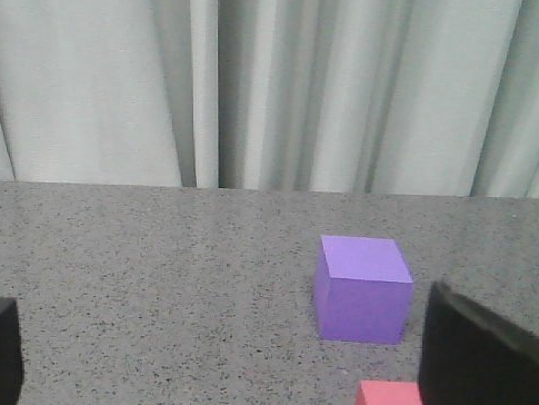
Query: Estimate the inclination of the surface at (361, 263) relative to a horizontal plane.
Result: 1°
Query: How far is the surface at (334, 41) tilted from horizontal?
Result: 90°
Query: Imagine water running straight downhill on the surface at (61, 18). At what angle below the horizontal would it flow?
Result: 89°
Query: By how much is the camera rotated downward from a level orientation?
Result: 28°
